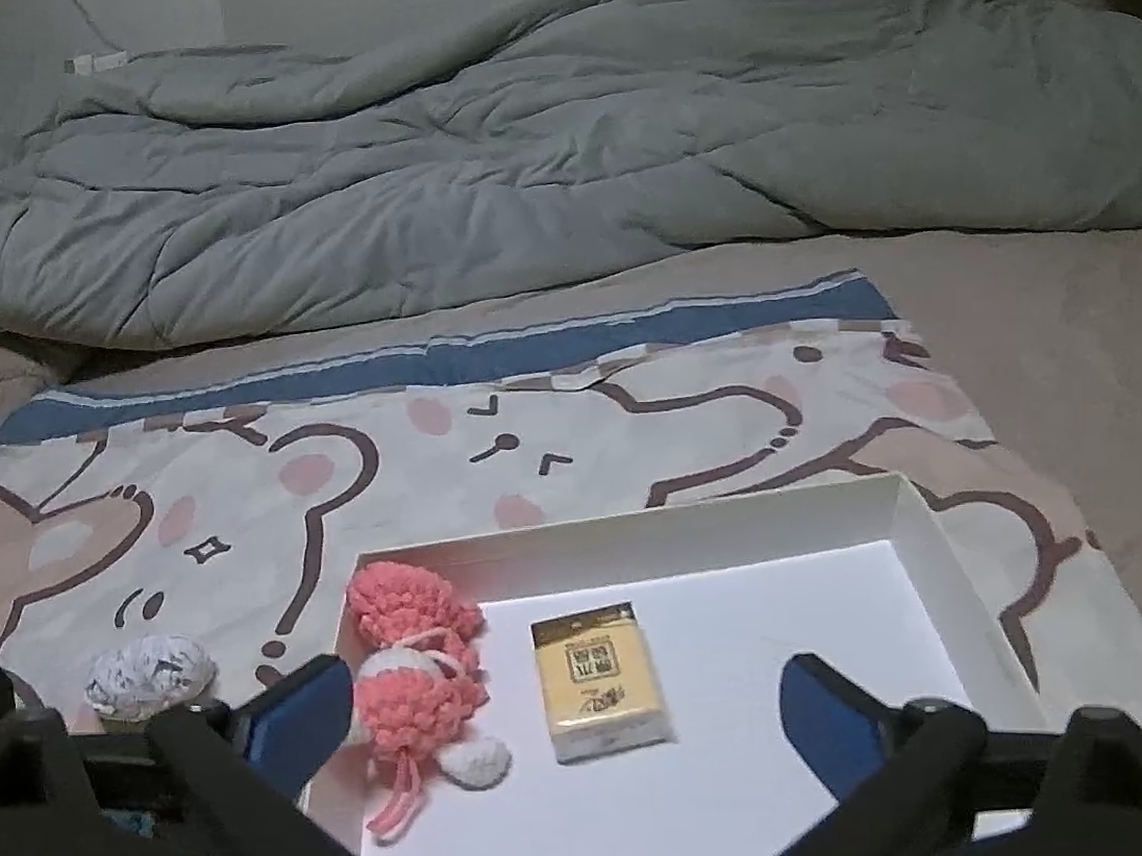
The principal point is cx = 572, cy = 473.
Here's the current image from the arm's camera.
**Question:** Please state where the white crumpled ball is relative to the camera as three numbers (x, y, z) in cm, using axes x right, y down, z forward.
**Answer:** (-23.5, 10.9, 37.5)

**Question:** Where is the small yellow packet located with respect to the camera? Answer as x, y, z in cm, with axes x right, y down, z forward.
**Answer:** (1.4, 9.8, 35.6)

